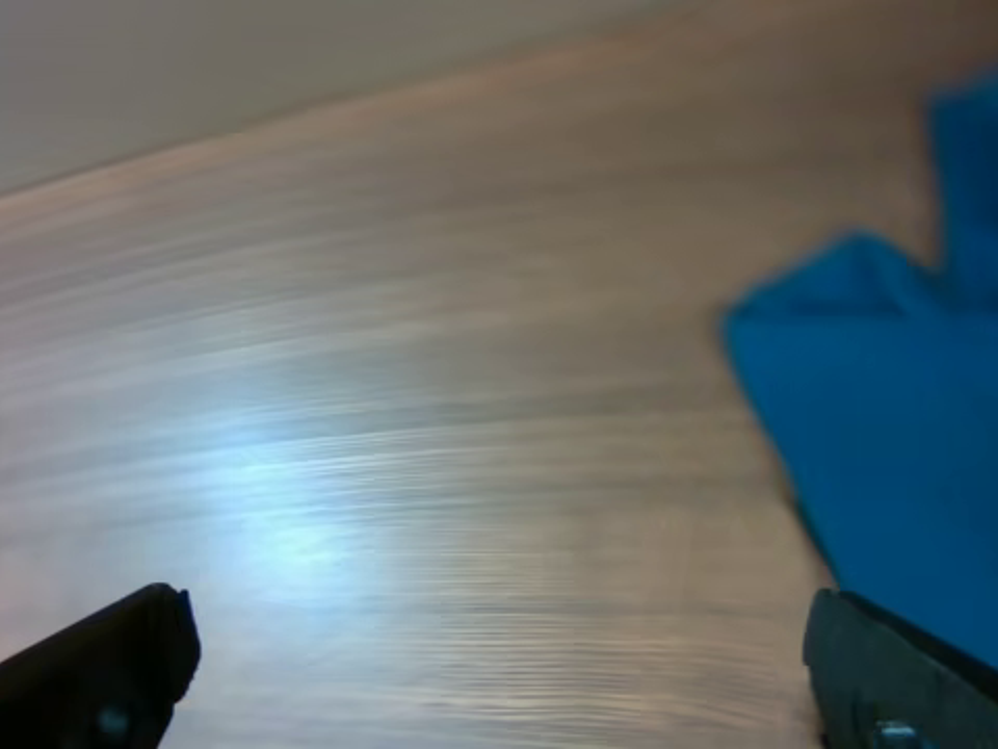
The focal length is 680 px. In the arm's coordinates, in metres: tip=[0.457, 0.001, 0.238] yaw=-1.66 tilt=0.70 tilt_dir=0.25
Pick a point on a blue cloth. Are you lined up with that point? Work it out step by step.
Blue cloth: at (957, 385)
Going straight down, the gripper lands at: (643, 554)
Offset right in the picture ≈ 0.143 m
Offset up in the picture ≈ 0.075 m
Picture right, in the arm's axes = (cos(yaw), sin(yaw)) = (cos(-1.66), sin(-1.66)) = (-0.089, -0.996)
Picture up, in the arm's axes = (-sin(yaw), cos(yaw)) = (0.996, -0.089)
Move = offset right · picture right + offset up · picture up = 0.143 · (-0.089, -0.996) + 0.075 · (0.996, -0.089) = (0.062, -0.149) m
Target = tip + move = (0.457, 0.001) + (0.062, -0.149) = (0.519, -0.148) m
Distance to move = √(0.062² + (-0.149)²) = 0.161 m
Lined up (within 0.02 m)? 0.161 ≥ 0.02, so no
